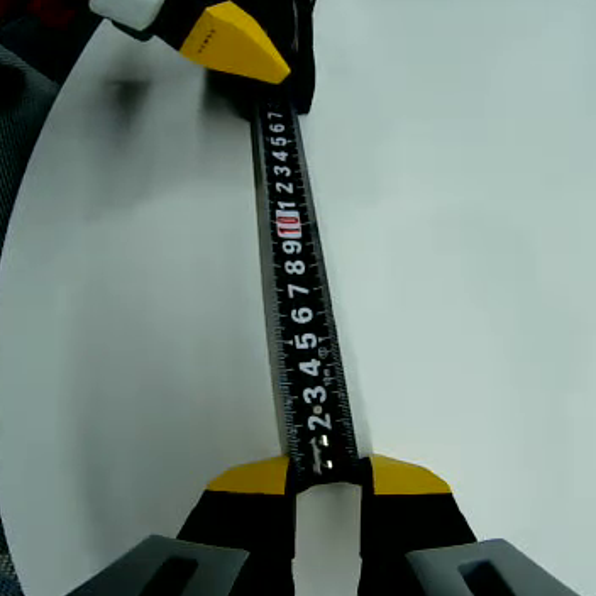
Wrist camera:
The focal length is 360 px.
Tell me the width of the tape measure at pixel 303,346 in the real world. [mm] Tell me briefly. To fit around the tape measure at pixel 303,346, the fingers should spread 21 millimetres.
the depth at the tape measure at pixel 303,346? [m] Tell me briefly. The distance from the camera to the tape measure at pixel 303,346 is 0.118 metres.
